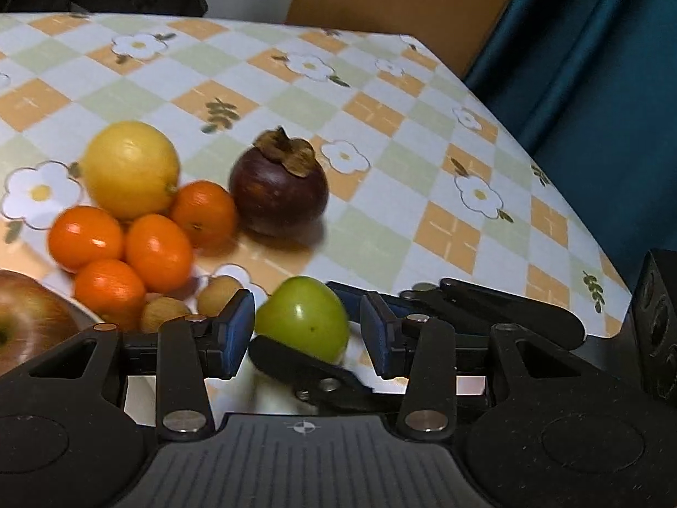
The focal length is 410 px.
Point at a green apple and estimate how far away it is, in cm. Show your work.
Position in the image: (302, 315)
Opposite edges: (268, 299), (349, 332)
Size in the image = √((349 - 268)² + (332 - 299)²) = 87 px
True size ≈ 4.2 cm
Distance from the camera = focal length × true size / size in the image = 410 × 4.2 / 87 = 19.8 cm
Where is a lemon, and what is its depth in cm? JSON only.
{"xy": [128, 164], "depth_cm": 19.9}
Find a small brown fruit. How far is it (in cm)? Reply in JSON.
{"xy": [168, 305], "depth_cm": 18.3}
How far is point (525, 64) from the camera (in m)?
0.591
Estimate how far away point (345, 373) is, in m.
0.147
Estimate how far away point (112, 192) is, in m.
0.199
